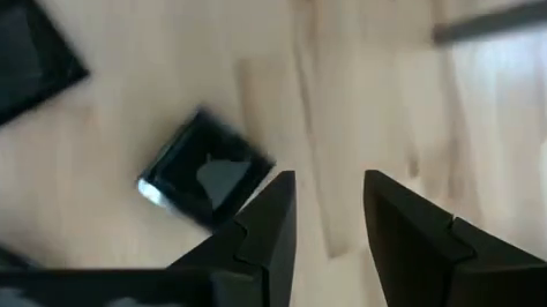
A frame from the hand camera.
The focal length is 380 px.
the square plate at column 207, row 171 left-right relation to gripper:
left
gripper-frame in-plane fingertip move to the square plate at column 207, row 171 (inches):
2.8 left, then 2.1 down
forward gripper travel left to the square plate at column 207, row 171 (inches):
4.7
